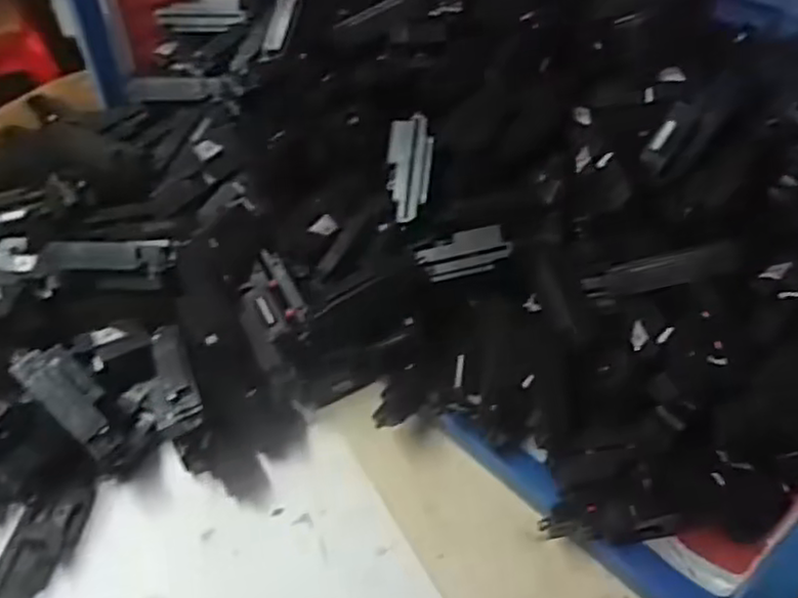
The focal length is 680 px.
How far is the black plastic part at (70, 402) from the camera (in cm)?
50.0
